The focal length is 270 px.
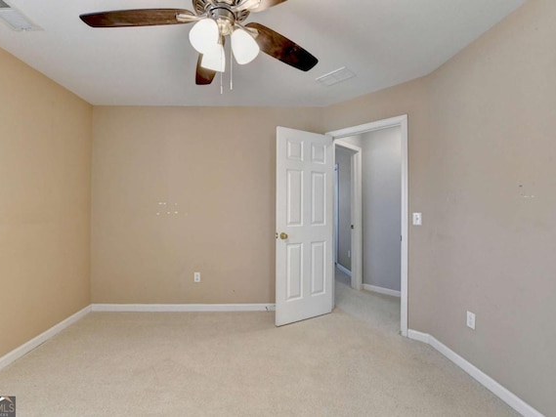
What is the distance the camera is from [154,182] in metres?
3.08

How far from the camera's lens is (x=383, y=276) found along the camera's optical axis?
13.0 ft

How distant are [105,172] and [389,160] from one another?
3732 millimetres

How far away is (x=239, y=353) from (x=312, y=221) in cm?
147

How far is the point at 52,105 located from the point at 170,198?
1.38 meters

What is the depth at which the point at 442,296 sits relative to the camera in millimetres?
2302

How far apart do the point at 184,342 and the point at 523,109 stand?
9.68ft

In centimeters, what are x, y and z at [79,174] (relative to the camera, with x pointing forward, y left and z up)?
(282, 216, 37)

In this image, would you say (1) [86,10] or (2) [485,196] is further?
(2) [485,196]

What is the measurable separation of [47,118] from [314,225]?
2.76m

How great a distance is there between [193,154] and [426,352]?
298 centimetres

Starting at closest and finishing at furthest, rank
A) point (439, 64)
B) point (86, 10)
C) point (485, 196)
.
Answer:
point (86, 10) → point (485, 196) → point (439, 64)

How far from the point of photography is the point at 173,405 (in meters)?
1.57

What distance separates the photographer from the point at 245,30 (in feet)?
4.43

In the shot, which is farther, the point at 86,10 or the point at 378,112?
the point at 378,112

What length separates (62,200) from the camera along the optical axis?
256cm

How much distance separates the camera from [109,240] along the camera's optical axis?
304 cm

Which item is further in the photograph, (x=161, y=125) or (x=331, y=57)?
(x=161, y=125)

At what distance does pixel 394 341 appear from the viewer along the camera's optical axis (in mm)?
2448

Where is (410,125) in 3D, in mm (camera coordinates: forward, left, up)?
(2549, -1223, 769)

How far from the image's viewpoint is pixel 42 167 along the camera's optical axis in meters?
2.31

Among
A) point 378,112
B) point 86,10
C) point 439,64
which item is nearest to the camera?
point 86,10

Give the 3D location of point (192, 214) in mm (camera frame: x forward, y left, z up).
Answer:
(3112, 1004, -69)
